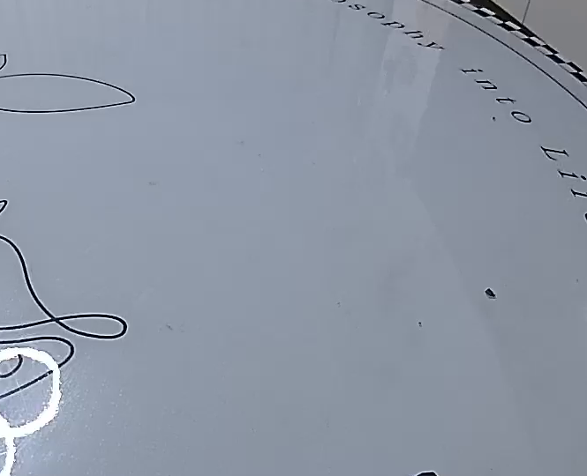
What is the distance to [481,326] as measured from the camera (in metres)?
0.154

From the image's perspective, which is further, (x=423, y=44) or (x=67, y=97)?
(x=423, y=44)

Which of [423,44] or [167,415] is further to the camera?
[423,44]

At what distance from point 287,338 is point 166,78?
0.470 feet

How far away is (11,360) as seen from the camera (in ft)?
0.394

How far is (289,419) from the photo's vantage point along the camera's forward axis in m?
0.122

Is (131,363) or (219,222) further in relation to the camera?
(219,222)

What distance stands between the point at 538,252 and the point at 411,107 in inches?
3.59

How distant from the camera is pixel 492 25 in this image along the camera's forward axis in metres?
0.370

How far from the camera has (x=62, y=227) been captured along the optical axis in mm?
156

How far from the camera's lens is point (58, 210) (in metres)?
0.161

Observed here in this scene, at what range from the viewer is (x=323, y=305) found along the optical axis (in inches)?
5.86

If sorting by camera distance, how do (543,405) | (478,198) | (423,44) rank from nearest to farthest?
(543,405) → (478,198) → (423,44)

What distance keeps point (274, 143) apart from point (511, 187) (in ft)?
0.321

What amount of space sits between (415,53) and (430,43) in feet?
0.084

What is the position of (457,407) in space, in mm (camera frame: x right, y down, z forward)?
(44, 42, 132)

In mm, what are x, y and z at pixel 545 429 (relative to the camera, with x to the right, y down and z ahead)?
(72, 48, 132)

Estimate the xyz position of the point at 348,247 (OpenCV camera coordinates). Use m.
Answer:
(0.017, 0.003, 0.167)

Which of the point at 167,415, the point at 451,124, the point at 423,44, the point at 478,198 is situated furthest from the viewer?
the point at 423,44

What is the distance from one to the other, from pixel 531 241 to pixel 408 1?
25.1 centimetres

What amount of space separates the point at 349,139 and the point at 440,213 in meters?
0.048

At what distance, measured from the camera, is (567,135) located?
261 millimetres

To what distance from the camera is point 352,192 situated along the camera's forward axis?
0.616 ft
